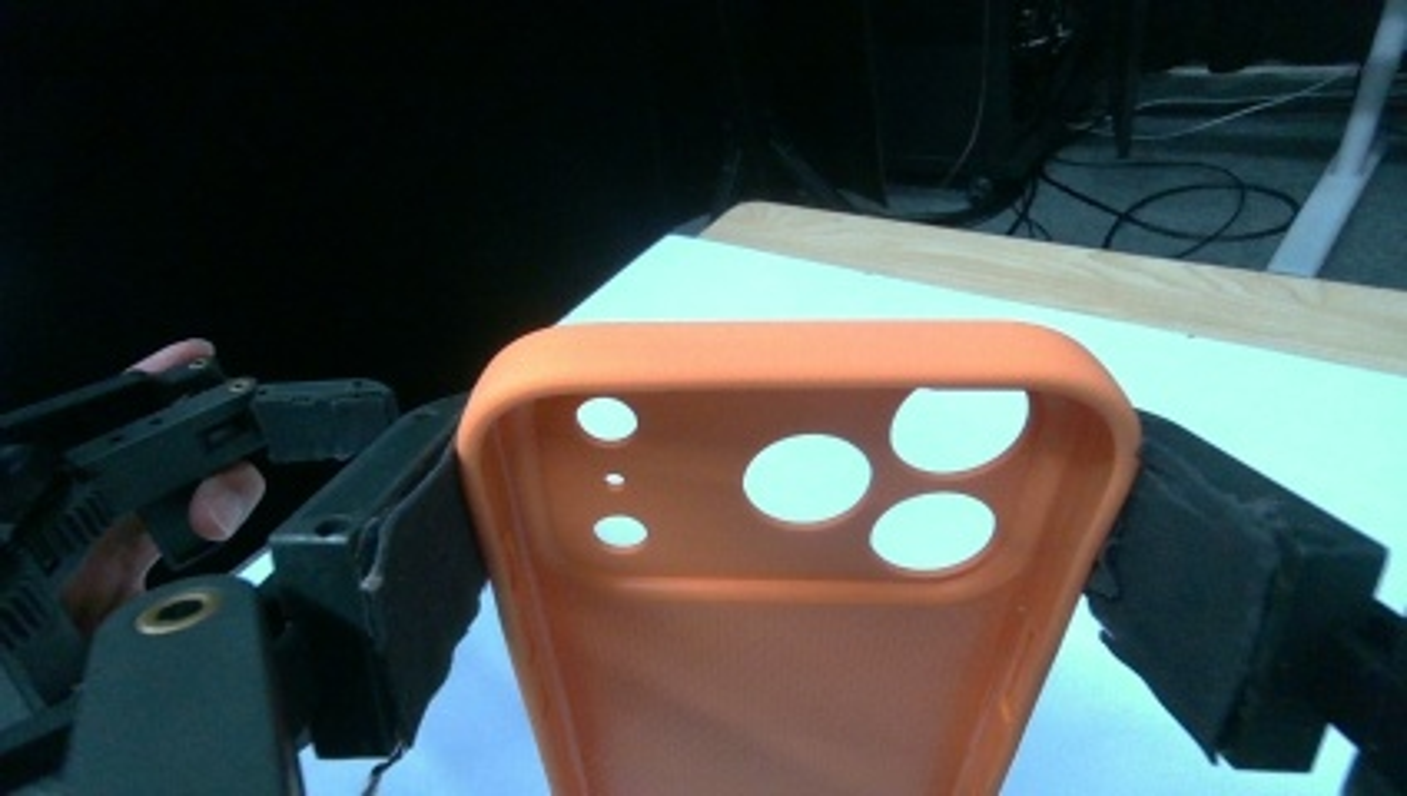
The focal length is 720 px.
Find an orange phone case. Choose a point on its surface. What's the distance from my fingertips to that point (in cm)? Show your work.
Where the fingertips would meet: pixel (759, 438), depth ≈ 11.2 cm
Orange phone case: pixel (754, 655), depth ≈ 9.8 cm
Ahead = object depth - fingertip depth = 9.8 - 11.2 = -1.4 cm
Right of the fingertips ≈ -0.2 cm
Down from the fingertips ≈ 2.9 cm
Total distance = √(ahead² + right² + down²) = √((-1.4)² + (-0.2)² + 2.9²) = 3.2 cm
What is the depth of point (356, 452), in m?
0.223
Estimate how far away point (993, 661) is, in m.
0.096
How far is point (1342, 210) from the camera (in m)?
1.290
